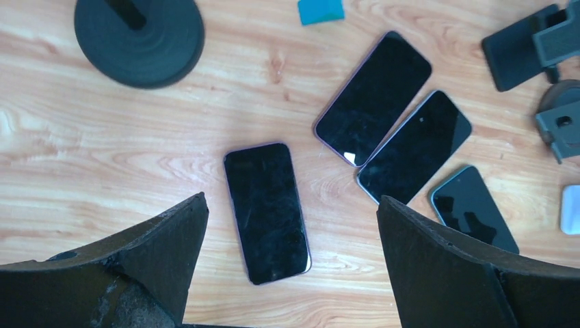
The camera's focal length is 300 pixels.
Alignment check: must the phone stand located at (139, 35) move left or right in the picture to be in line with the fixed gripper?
Right
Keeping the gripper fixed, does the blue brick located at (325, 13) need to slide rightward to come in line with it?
No
